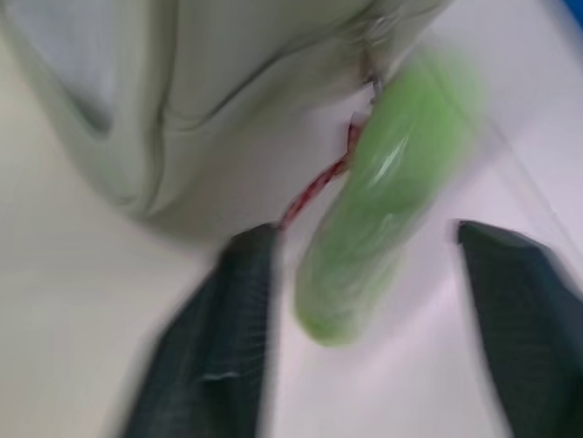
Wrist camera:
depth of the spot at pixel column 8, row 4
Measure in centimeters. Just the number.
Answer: 14.7
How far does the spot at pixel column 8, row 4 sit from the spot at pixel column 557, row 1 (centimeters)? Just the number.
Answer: 26.3
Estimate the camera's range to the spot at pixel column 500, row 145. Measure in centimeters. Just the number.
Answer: 19.8
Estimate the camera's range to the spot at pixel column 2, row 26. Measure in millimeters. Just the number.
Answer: 145
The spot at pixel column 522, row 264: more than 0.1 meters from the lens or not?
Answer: No.
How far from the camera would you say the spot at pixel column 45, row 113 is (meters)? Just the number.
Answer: 0.139
